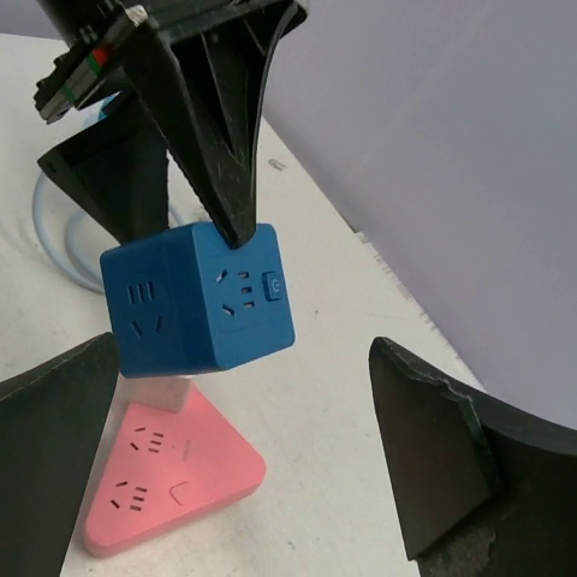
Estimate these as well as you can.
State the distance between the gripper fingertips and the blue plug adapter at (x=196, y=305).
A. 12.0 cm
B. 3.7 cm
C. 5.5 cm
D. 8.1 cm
B

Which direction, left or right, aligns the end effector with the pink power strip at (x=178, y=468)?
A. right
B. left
B

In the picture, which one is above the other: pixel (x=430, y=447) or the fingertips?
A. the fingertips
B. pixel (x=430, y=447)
A

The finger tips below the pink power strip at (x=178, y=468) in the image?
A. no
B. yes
A

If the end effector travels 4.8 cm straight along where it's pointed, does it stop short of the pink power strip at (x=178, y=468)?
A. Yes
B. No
B

